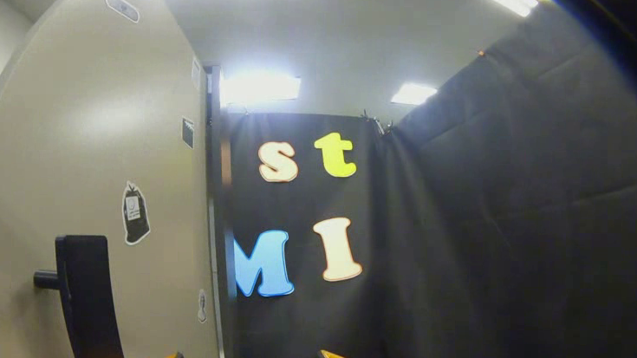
closer one (point [400, 128], point [236, 112]) ... point [400, 128]
point [429, 211] depth value (m) ... 1.01
estimated depth of point [67, 286] (m) ... 0.07
depth to point [86, 89] (m) ... 0.14
depth of point [106, 76] (m) ... 0.16
distance camera to point [371, 198] (m) ... 1.25
